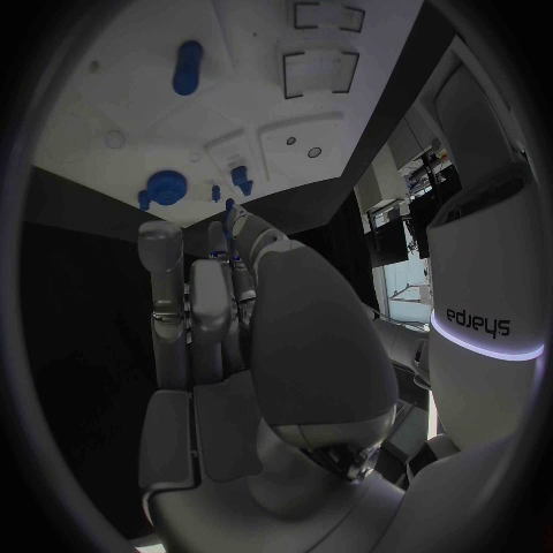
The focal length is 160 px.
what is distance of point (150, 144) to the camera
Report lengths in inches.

about 4.5 inches

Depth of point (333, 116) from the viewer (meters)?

about 0.149 meters

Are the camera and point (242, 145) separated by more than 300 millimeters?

no

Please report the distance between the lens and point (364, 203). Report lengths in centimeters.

about 133.5 centimeters

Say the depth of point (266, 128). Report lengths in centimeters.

about 15.6 centimeters

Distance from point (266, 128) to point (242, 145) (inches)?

about 1.4 inches

